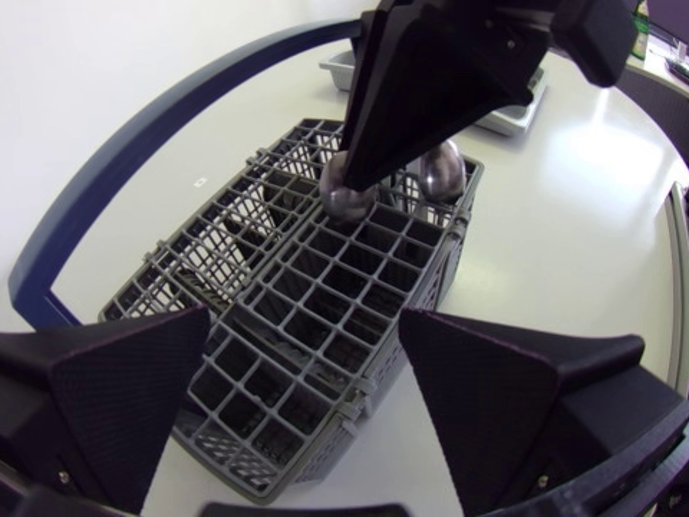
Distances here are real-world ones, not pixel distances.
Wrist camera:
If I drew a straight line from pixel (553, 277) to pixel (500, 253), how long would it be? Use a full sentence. The distance from pixel (553, 277) to pixel (500, 253) is 6.0 centimeters.
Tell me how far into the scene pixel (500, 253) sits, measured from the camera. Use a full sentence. The distance between the camera and pixel (500, 253) comes out to 28.8 centimeters.
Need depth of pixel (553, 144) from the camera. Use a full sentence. Pixel (553, 144) lies at roughly 37.3 centimeters from the camera.
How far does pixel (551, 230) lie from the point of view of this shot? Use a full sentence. The distance between the camera and pixel (551, 230) comes out to 29.3 centimeters.
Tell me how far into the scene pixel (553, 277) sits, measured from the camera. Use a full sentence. In camera coordinates, pixel (553, 277) has a depth of 26.2 centimeters.
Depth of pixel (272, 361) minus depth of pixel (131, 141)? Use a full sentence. The additional distance from the camera to pixel (272, 361), beyond pixel (131, 141), is 6.7 centimeters.
